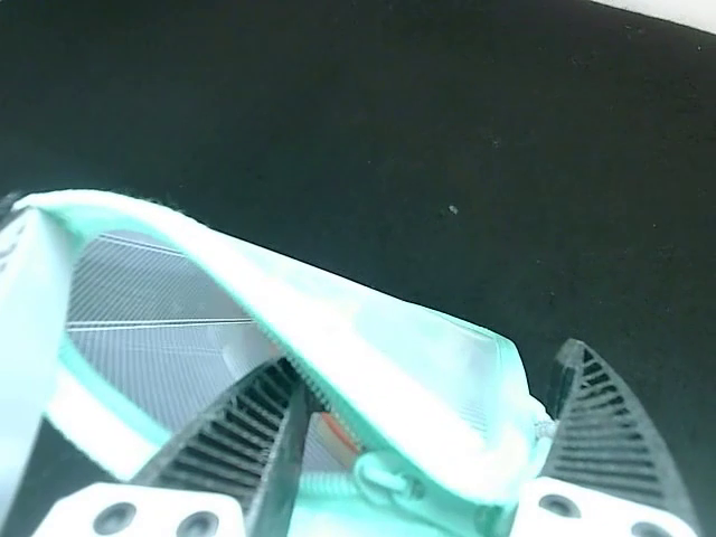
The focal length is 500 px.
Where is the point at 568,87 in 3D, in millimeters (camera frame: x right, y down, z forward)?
(129, -118, 330)

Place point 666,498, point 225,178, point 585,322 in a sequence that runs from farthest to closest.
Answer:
point 225,178 > point 585,322 > point 666,498

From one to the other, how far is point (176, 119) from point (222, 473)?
33.9 cm

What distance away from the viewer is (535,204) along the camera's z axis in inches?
11.99

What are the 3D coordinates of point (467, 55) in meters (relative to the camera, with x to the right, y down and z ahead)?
(0.067, -0.149, 0.353)

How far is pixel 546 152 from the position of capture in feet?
1.036

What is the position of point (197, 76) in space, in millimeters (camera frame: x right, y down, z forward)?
(-131, -146, 384)

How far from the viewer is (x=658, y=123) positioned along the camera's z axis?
31.0cm

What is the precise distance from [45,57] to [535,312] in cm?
43.2

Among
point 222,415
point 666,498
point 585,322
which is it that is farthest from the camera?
point 585,322

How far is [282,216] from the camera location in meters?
0.327

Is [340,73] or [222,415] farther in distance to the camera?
[340,73]

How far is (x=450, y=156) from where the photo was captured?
32.6 cm

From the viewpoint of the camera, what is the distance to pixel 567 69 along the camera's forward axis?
33.5 centimetres

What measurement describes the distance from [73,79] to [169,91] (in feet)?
0.285

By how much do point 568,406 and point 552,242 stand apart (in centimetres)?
20.9

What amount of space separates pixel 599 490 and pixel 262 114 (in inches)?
13.27

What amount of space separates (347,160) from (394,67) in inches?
3.19

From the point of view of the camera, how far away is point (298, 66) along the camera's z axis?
373 mm

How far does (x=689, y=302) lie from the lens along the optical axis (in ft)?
0.887

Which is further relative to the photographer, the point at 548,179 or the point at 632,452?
the point at 548,179

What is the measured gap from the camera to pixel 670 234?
285 millimetres

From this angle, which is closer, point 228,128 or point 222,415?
point 222,415
